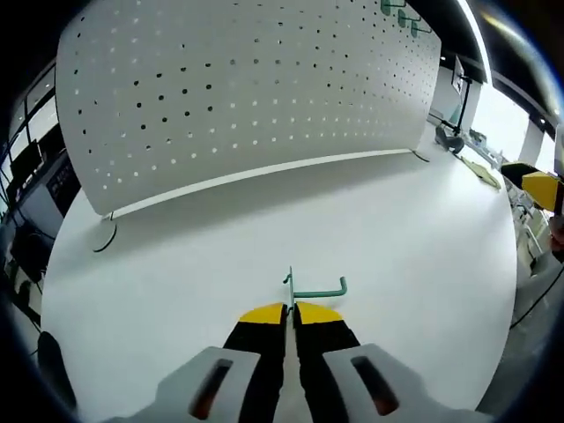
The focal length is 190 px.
estimated depth of the point at (396,207) - 22.6 centimeters
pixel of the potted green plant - No potted green plant visible
white pegboard mounting plate (x, y) - (247,88)
